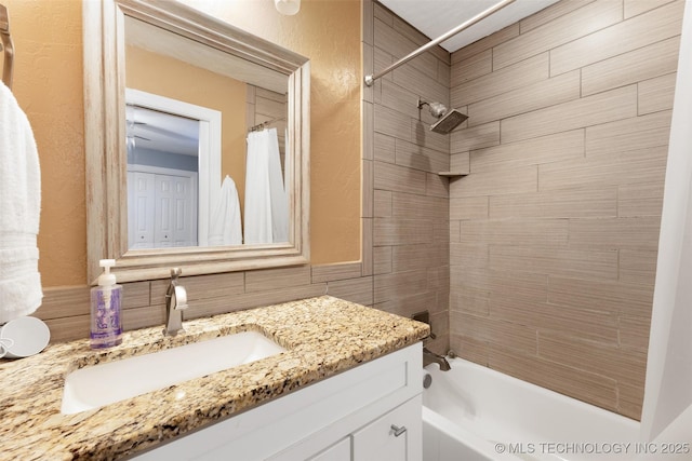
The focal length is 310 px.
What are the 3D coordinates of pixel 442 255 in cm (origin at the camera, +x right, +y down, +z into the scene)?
(63, 16, 203)

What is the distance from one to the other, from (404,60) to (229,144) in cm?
90

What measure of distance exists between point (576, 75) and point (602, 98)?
0.61 ft

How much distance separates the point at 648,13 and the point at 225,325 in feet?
7.08

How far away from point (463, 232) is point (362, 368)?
4.81 ft

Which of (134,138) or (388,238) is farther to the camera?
(388,238)

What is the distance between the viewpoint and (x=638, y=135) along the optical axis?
1386 millimetres

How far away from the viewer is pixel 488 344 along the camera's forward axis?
1.90 meters

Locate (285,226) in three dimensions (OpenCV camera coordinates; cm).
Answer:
(-25, -2, 129)

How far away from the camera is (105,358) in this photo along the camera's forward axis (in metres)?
0.77

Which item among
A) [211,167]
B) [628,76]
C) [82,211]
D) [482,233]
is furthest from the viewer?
[482,233]

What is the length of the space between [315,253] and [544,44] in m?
1.66

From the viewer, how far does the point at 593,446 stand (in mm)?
1470

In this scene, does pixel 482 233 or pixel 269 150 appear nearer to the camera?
pixel 269 150

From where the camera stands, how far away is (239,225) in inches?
46.1

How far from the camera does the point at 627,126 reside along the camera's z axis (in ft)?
4.64

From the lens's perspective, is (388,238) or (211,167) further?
(388,238)

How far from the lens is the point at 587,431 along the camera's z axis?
149 centimetres

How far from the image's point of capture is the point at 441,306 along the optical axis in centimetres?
202

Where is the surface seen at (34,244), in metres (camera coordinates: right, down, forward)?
(-0.65, 0.03, 0.65)

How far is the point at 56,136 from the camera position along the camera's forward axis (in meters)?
0.84

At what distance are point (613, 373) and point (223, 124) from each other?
6.71ft

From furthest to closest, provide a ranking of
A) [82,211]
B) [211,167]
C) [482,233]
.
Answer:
[482,233] > [211,167] > [82,211]
